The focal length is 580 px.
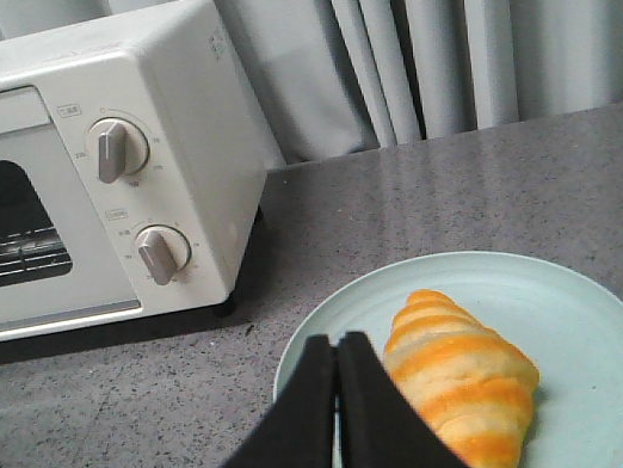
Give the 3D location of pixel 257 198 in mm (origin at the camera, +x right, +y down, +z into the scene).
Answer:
(-48, -31, 522)

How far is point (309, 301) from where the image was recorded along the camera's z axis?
0.44 meters

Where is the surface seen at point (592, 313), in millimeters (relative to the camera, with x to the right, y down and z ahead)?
(161, 45, 330)

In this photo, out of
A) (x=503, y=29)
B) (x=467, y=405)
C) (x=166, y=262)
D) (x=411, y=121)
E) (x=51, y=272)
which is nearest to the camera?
(x=467, y=405)

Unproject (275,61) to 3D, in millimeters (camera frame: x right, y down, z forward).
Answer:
(-40, -192, 648)

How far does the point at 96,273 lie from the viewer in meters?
0.41

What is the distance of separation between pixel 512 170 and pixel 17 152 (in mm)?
402

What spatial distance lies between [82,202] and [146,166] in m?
0.05

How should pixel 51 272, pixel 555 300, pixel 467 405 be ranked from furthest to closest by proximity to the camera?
1. pixel 51 272
2. pixel 555 300
3. pixel 467 405

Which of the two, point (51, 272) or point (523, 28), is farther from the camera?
point (523, 28)

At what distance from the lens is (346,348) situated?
0.10 m

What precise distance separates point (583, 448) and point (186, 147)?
28.0 centimetres

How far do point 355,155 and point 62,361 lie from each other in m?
0.36

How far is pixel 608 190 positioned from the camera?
1.527ft

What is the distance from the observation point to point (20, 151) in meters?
0.37

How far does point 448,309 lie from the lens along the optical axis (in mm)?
326

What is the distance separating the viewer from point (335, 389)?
0.299ft

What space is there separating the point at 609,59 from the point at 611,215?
24.9 centimetres

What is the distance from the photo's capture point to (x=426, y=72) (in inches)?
24.18

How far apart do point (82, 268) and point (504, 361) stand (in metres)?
0.28

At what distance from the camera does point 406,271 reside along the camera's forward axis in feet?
1.32

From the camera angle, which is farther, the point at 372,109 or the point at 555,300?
the point at 372,109

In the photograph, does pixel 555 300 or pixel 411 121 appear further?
pixel 411 121
